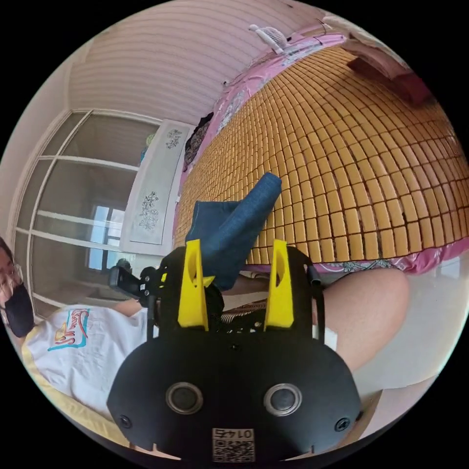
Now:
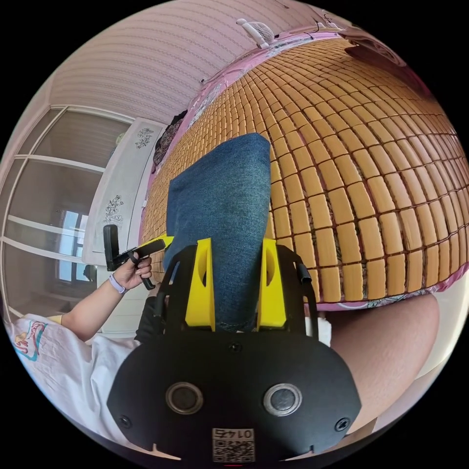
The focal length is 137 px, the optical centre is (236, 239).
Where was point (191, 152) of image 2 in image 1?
[223, 157]
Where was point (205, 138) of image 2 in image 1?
[235, 146]
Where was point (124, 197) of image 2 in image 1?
[159, 193]
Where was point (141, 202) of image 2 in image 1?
[175, 197]
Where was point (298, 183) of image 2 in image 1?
[299, 191]
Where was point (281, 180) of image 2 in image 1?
[289, 188]
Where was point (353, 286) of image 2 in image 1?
[327, 253]
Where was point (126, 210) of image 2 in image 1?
[161, 205]
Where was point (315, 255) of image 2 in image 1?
[306, 234]
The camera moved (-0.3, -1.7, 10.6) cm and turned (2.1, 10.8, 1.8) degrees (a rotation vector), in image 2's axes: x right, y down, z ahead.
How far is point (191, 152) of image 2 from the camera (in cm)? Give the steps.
Match in image 1: (223, 157)
Lens distortion: too large to triangulate
Depth by eye ≈ 42.9 cm
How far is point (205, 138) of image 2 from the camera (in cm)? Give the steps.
Match in image 1: (235, 146)
Lens distortion: too large to triangulate
Depth by eye ≈ 36.4 cm
